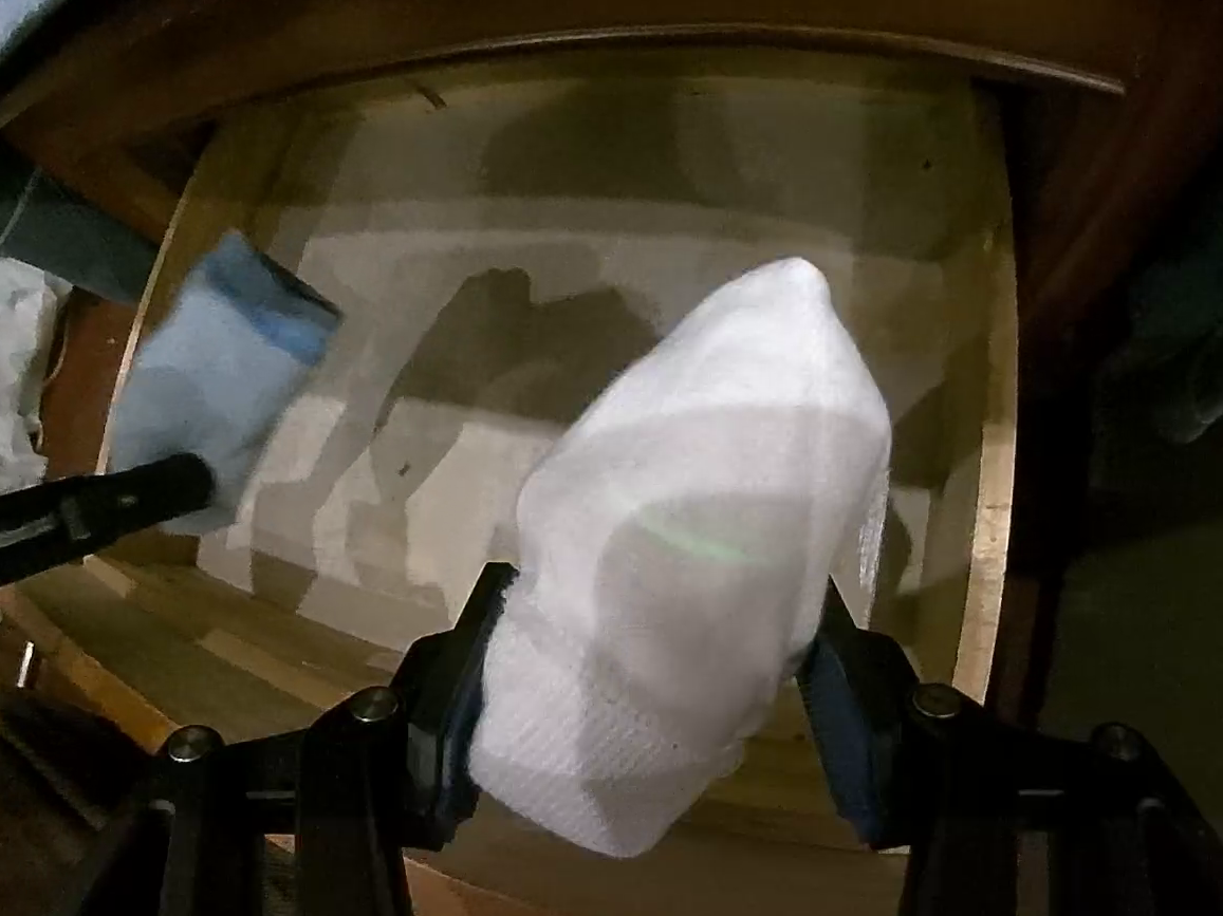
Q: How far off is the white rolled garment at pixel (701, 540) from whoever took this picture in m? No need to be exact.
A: 0.09
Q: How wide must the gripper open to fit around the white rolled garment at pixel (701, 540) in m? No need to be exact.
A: 0.05
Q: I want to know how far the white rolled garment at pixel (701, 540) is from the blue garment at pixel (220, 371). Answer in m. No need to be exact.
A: 0.17
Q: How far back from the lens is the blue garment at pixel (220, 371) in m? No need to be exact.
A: 0.17
